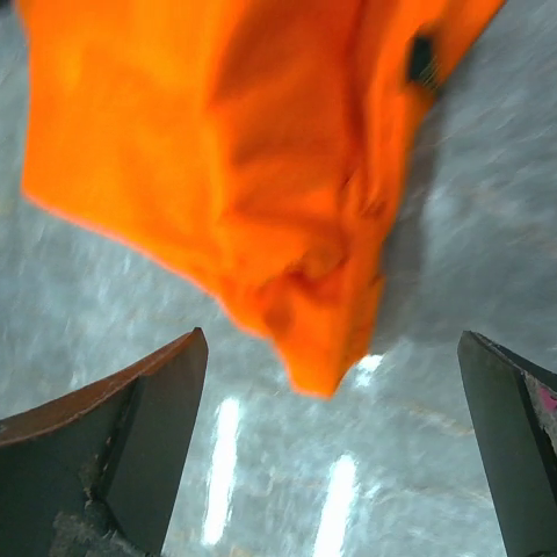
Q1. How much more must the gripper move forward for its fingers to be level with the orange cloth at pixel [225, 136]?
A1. About 5.2 centimeters.

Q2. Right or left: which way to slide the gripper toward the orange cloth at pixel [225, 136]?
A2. Left.

